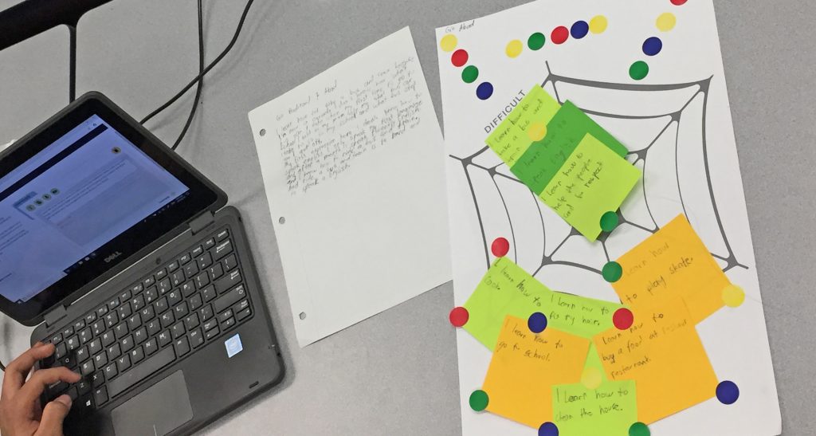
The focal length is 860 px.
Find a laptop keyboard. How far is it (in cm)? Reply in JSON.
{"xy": [151, 324], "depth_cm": 106.5}
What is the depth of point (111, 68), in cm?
124.1
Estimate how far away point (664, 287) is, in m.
0.831
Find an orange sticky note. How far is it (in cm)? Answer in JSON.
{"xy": [660, 360], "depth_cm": 81.8}
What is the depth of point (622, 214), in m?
0.866
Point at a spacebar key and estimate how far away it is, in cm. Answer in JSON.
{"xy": [140, 371], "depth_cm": 105.0}
